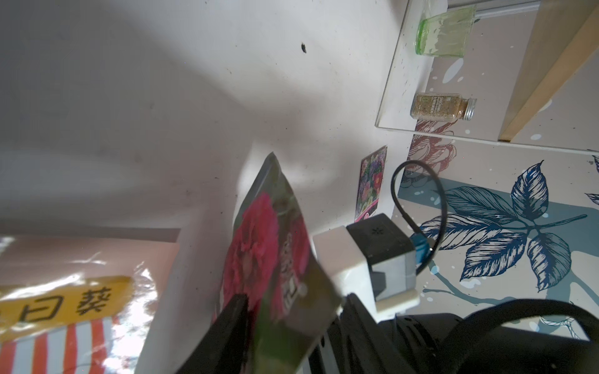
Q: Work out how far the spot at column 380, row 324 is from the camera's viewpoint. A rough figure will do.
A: 0.17 m
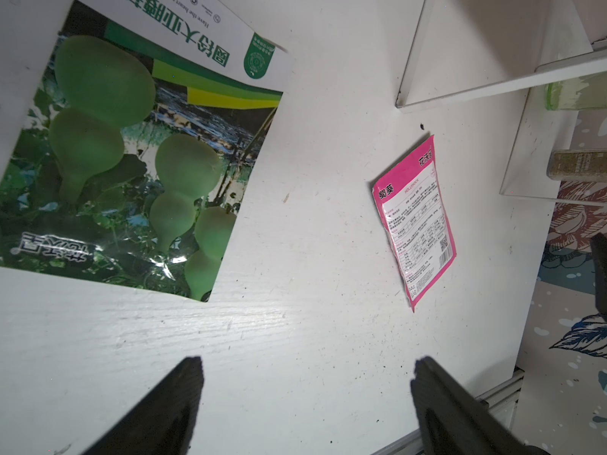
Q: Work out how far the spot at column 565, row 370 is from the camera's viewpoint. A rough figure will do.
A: 0.58 m
